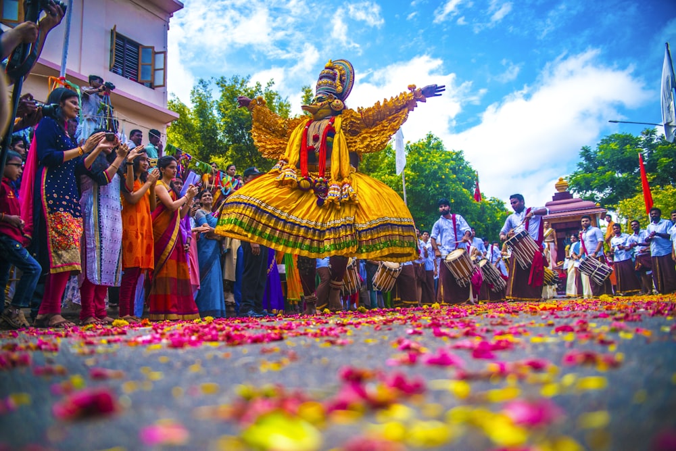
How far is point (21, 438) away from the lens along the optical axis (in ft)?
3.77

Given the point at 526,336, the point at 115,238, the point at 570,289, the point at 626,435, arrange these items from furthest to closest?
1. the point at 570,289
2. the point at 115,238
3. the point at 526,336
4. the point at 626,435

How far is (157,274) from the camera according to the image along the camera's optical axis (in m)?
5.30

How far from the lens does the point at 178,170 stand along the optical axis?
8875 millimetres

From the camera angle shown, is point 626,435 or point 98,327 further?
point 98,327

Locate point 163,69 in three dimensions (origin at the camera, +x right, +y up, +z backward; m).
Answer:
(-6.19, 5.55, -17.42)

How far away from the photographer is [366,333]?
302cm

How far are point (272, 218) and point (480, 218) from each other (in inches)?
1099

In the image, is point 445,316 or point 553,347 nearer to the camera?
point 553,347

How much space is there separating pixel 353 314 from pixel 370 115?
107 inches

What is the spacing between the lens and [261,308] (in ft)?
23.4

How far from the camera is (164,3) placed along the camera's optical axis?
714 inches

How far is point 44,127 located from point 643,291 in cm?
1264

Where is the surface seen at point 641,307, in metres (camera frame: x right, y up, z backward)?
(2.80, -0.75, -4.52)

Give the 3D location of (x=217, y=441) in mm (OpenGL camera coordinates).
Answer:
(-273, -487, -1107)

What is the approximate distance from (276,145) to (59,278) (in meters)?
3.46

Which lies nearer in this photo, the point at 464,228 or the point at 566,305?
the point at 566,305

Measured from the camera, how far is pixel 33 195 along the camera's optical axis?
14.3 ft

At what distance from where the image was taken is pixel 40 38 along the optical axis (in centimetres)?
365

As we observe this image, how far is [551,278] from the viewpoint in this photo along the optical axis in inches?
356

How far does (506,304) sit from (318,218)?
4035 millimetres

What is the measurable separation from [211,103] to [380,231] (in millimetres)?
21468

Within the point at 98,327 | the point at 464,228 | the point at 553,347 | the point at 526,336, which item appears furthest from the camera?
the point at 464,228
